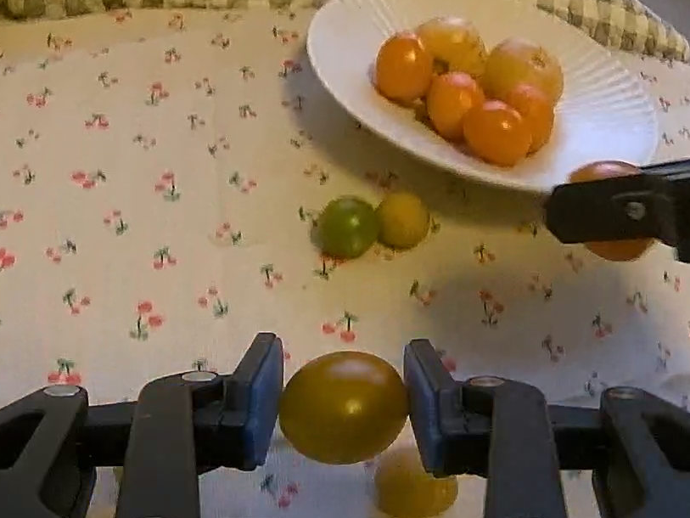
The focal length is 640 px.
Planning a pinch grasp: is the yellow-orange tomato at x=495, y=128 narrower than the 0.02 m finger gap? no
How much is the width of the green tomato at x=349, y=228? about 0.028 m
ok so the white ribbed round plate at x=603, y=117 and the cherry-print cloth at x=94, y=201, which one is further away from the camera in this shot the white ribbed round plate
Estimate the camera's range to the yellow-orange tomato at x=495, y=128. about 0.311 m
The yellow-orange tomato at x=495, y=128 to the cherry-print cloth at x=94, y=201, how far? about 0.201 m
Depth reading at the green tomato at x=349, y=228? about 0.283 m
